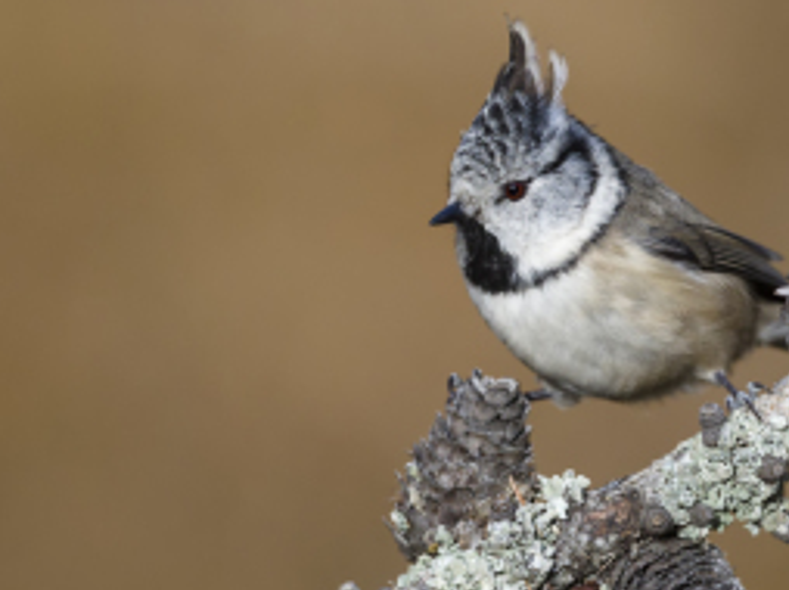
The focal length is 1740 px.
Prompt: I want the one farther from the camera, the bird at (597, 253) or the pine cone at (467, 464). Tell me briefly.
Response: The bird, by depth.

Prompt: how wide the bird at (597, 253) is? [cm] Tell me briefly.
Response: Roughly 4.4 cm.

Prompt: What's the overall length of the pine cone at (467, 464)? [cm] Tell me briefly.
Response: 3.1 cm end to end.

